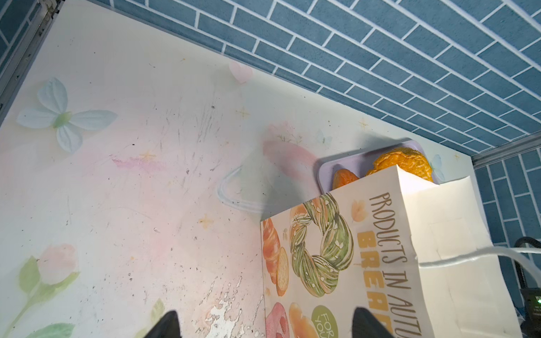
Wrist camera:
pixel column 368, row 278 depth estimate: 8.1 inches
3D distance between pixel column 206, row 156 and pixel column 173, row 132: 2.7 inches
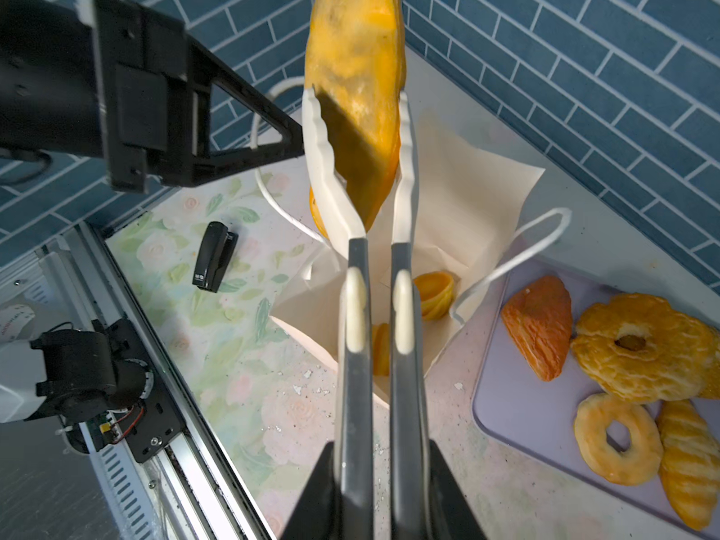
pixel column 180, row 267 depth estimate: 21.2 inches
3D distance between pixel column 548, row 29 and pixel column 176, row 303: 28.3 inches
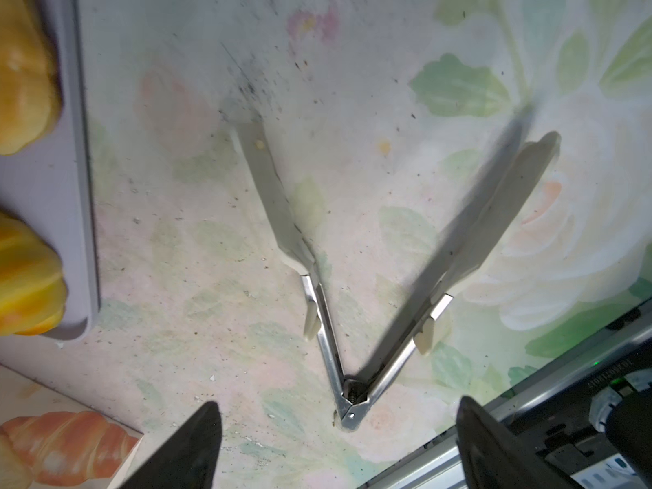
pixel column 96, row 232 depth estimate: 8.0 inches
3D distance between pixel column 501, row 338 and pixel column 96, row 232: 11.9 inches
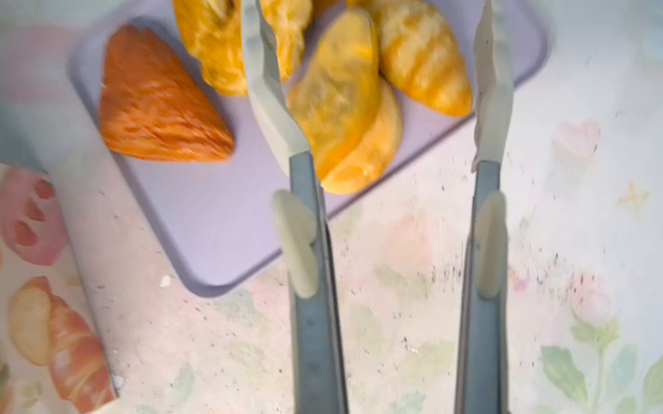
pixel column 395, row 65 depth estimate: 12.3 inches
3D distance between pixel column 29, row 148 and pixel column 476, row 277: 18.6 inches
